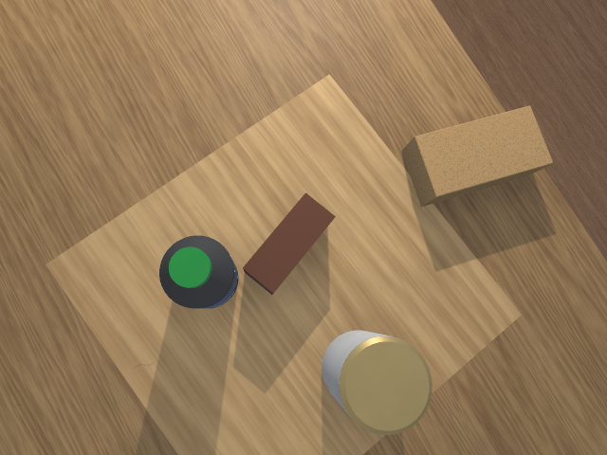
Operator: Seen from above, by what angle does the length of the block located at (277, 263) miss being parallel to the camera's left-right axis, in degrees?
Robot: 51
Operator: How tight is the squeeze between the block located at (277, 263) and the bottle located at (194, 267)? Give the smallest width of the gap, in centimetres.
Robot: 0.7
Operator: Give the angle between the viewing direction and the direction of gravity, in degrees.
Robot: 12
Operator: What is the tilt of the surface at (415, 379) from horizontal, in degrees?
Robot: 0
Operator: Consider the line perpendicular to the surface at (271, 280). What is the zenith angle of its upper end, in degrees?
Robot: 0
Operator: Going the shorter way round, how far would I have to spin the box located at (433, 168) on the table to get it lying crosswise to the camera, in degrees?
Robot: 17
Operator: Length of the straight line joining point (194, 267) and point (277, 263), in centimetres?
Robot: 10.0
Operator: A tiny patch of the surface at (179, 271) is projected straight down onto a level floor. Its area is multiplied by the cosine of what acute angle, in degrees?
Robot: 0
